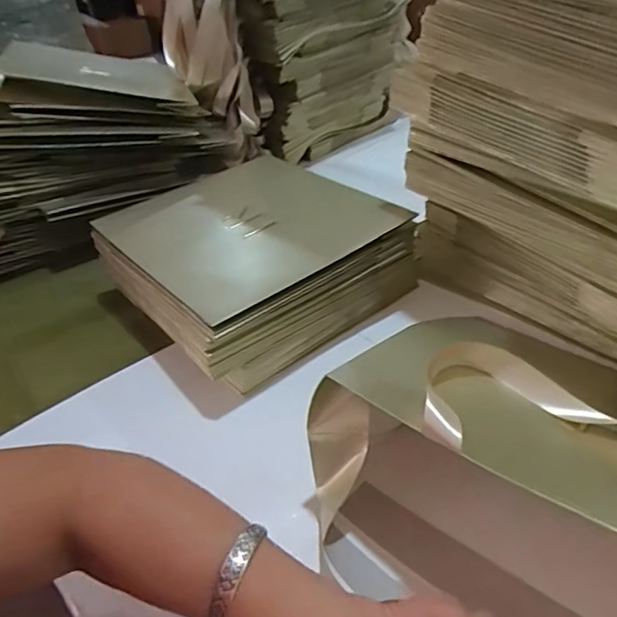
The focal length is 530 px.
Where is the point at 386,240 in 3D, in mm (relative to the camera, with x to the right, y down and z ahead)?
(89, -78, 612)

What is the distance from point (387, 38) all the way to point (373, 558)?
3.253 ft

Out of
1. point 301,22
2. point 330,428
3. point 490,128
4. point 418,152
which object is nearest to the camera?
point 330,428

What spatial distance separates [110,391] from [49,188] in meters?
0.360

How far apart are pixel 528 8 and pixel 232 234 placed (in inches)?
14.86

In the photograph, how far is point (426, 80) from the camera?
0.559m

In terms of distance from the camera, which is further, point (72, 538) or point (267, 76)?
point (267, 76)

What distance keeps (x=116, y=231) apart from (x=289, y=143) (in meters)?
0.501

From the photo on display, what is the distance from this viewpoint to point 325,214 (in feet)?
2.165

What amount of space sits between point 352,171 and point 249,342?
650mm

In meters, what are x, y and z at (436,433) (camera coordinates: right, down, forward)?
(0.083, 0.081, 0.345)

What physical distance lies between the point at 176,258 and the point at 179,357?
0.384 ft

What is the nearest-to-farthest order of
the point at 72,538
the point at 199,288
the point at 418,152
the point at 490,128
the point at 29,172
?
the point at 72,538 < the point at 490,128 < the point at 199,288 < the point at 418,152 < the point at 29,172

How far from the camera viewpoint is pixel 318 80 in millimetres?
1003

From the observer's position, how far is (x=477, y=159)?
0.583 m

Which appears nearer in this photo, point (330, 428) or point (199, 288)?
point (330, 428)

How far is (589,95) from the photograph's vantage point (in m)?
0.459

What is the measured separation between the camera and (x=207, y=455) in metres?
0.557

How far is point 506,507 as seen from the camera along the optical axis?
16.94 inches

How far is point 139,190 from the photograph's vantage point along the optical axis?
821 millimetres

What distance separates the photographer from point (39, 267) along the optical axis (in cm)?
80.6

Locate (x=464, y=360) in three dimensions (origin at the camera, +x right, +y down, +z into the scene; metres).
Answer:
(0.126, 0.042, 0.432)
